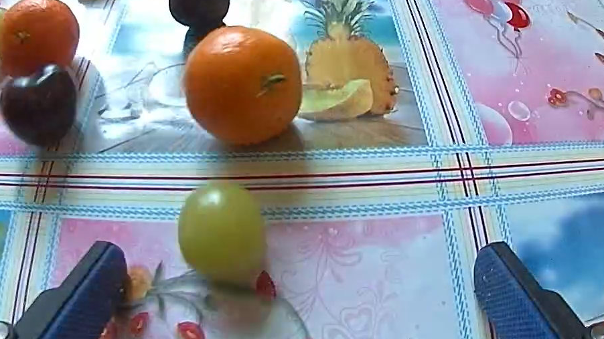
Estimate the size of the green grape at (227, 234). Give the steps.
Actual size ≈ 2.2 cm
Opposite edges: (178, 234), (264, 234)
Apparent size = 264 − 178 = 86 px
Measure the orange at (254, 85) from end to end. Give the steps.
Actual size ≈ 3.7 cm
Opposite edges: (183, 85), (301, 85)
Apparent size = 301 − 183 = 118 px
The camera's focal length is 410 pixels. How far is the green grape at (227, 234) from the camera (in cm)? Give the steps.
Distance from the camera = focal length × actual size / apparent size = 410 × 2.2 / 86 = 10.5 cm
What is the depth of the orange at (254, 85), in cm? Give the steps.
Distance from the camera = focal length × actual size / apparent size = 410 × 3.7 / 118 = 12.9 cm
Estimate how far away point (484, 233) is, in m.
0.12
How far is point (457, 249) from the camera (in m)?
0.12
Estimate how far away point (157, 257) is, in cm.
11.3
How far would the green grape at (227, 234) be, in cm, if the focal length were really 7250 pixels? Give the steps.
Distance from the camera = focal length × actual size / apparent size = 7250 × 2.2 / 86 = 185.5 cm
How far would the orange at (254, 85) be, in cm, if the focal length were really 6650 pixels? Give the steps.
Distance from the camera = focal length × actual size / apparent size = 6650 × 3.7 / 118 = 208.5 cm
